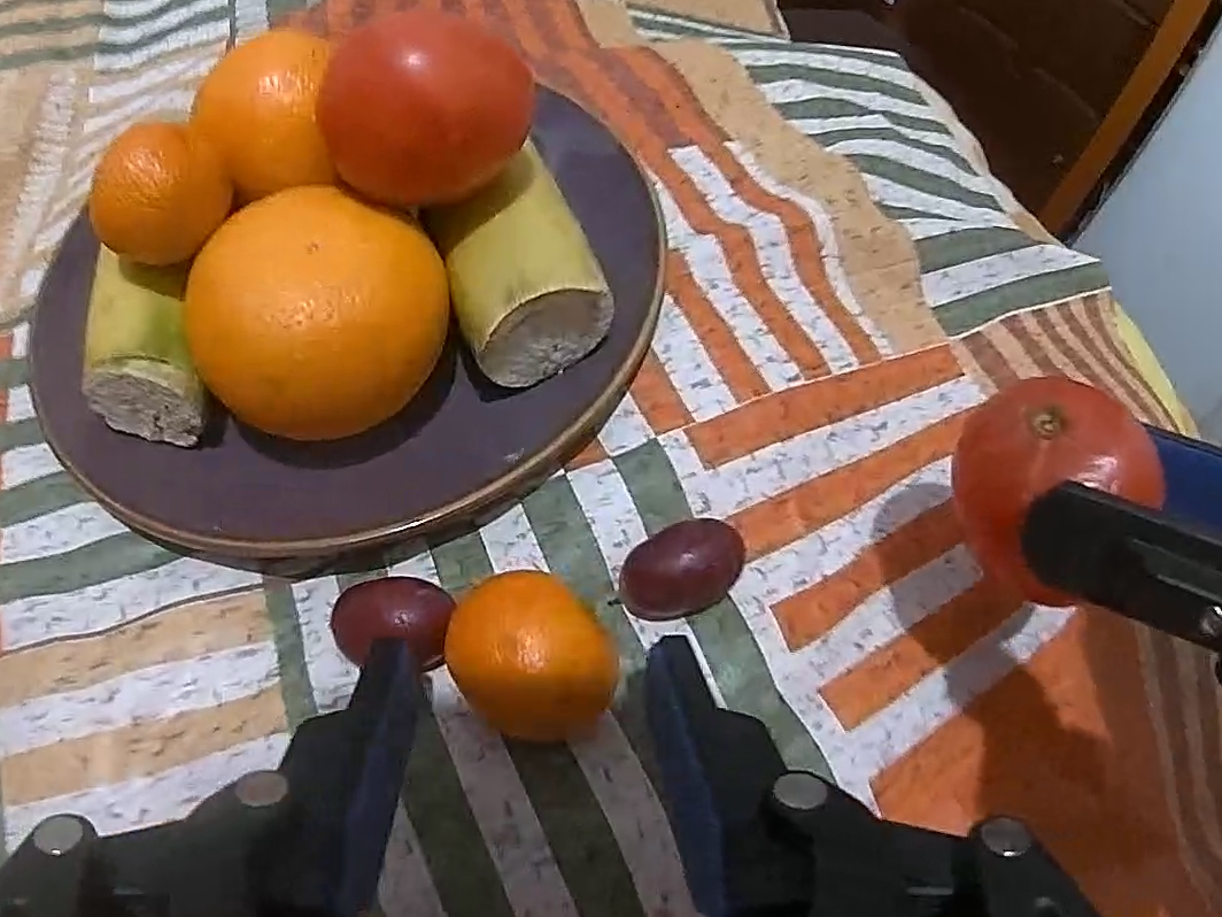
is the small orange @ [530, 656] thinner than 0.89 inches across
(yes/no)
No.
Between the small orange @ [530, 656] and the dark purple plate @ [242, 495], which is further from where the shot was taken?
The dark purple plate is further.
